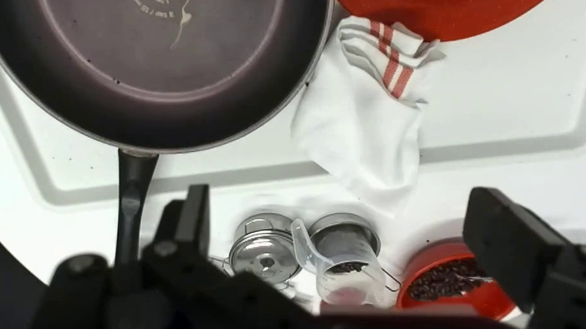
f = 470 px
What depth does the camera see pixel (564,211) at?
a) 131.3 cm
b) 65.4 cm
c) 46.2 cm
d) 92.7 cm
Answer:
b
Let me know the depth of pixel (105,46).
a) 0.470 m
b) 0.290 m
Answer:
a
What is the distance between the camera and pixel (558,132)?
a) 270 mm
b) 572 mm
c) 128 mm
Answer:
b
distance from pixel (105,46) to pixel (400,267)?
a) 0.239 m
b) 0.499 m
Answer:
b
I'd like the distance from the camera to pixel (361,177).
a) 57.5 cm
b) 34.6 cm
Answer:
a
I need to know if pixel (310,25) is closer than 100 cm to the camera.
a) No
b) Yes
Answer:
b
